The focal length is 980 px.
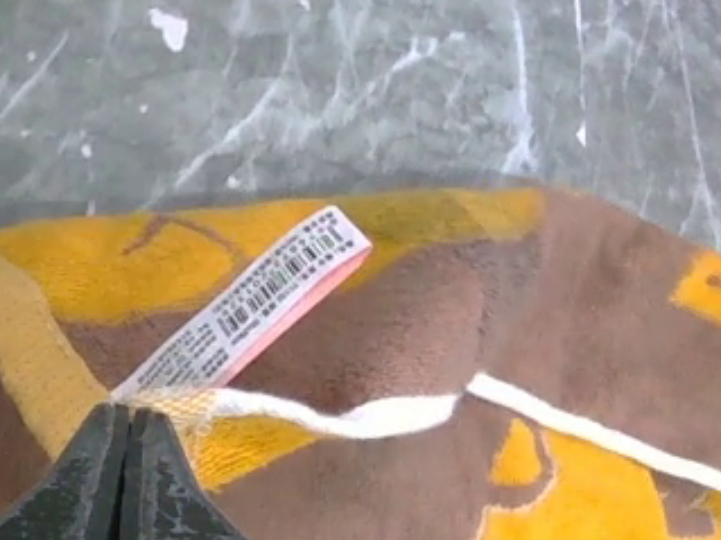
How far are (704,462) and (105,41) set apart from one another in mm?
257

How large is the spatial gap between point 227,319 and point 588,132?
260 mm

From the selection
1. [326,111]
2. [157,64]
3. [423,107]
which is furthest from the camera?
[423,107]

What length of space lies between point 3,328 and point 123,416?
0.229 ft

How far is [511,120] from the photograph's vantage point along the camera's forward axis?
36.5 centimetres

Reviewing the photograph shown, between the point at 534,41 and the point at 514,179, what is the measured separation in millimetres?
60

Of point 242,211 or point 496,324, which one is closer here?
point 242,211

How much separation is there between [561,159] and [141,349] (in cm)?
20.8

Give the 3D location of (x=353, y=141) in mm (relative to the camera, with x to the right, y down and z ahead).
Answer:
(-3, -40, 310)

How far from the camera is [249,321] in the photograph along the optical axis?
16.6cm

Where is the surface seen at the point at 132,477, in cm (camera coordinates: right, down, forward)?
(-2.6, 2.4, 10.8)

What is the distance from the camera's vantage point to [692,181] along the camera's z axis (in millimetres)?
435

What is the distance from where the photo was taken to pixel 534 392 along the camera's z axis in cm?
33.3

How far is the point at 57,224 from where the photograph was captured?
0.23m

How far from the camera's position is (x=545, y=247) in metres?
0.34

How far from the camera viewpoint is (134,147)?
0.837 feet

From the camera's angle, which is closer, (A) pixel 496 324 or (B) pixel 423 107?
(A) pixel 496 324

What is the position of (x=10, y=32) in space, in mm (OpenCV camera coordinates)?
(-88, -60, 238)

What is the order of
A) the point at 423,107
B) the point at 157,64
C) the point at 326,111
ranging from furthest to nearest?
the point at 423,107, the point at 326,111, the point at 157,64

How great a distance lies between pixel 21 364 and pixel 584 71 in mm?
281

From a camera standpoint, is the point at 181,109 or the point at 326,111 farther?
the point at 326,111

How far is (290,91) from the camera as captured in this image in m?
0.30

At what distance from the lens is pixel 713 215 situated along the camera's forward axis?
1.445 ft
